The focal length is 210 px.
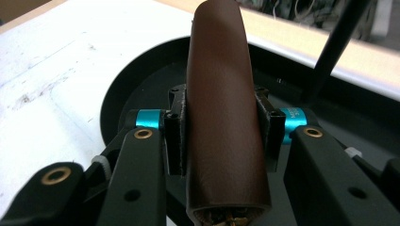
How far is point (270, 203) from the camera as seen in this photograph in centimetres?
7.8

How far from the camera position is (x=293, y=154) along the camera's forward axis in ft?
0.25

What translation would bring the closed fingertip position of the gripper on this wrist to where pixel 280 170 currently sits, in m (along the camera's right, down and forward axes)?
(0.051, 0.036, 0.039)

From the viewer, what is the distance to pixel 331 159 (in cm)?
6.3

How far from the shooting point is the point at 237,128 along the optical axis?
0.09 meters

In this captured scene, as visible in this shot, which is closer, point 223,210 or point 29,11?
point 223,210

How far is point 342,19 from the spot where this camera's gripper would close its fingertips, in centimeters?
9.6

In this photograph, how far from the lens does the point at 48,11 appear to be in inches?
14.29

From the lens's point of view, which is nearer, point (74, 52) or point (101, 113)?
point (101, 113)

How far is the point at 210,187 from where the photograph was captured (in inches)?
3.04

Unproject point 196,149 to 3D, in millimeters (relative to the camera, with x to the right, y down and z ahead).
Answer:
(-1, 16, 87)

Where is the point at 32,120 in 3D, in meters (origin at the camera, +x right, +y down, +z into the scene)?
(-0.174, 0.009, 0.212)

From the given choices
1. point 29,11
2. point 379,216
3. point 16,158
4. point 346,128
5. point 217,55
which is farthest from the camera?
point 29,11

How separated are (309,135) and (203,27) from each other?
0.09 metres

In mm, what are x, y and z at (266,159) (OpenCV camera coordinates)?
(30, 21, 91)

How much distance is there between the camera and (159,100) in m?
0.21

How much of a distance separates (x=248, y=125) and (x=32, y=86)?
0.28 metres

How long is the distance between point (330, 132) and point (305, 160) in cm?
12.0

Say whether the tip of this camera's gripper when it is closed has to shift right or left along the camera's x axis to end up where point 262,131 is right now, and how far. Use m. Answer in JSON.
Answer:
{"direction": "right", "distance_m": 0.019}

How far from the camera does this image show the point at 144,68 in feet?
0.69

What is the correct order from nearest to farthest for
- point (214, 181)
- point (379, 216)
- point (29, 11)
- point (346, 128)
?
1. point (379, 216)
2. point (214, 181)
3. point (346, 128)
4. point (29, 11)

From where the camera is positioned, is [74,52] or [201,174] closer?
[201,174]

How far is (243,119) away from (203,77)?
29 millimetres

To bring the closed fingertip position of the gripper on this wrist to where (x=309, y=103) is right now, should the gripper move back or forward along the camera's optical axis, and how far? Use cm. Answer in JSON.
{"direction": "forward", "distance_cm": 6.3}

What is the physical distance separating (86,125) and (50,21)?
0.847 ft

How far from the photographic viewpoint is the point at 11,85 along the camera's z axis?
25.2cm

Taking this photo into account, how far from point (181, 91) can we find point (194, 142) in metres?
0.04
